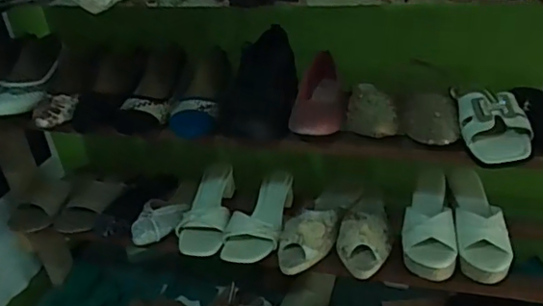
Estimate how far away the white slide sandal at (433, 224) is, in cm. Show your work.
Edge pixels: (423, 169), (433, 281)
True size across the line of sight ≈ 19.0 cm
Size in pixels = √((433 - 423)² + (281 - 169)²) = 112 px
Focal length ≈ 560 px
Distance = focal length · true size / size in pixels = 560 · 19.0 / 112 = 95.0 cm
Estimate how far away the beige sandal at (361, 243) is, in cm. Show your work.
Edge pixels: (364, 197), (364, 279)
True size across the line of sight ≈ 14.4 cm
Size in pixels = 279 - 197 = 82 px
Distance = focal length · true size / size in pixels = 560 · 14.4 / 82 = 98.3 cm
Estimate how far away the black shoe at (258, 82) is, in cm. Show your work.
Edge pixels: (276, 24), (250, 139)
True size across the line of sight ≈ 18.9 cm
Size in pixels = √((276 - 250)² + (139 - 24)²) = 118 px
Distance = focal length · true size / size in pixels = 560 · 18.9 / 118 = 89.7 cm
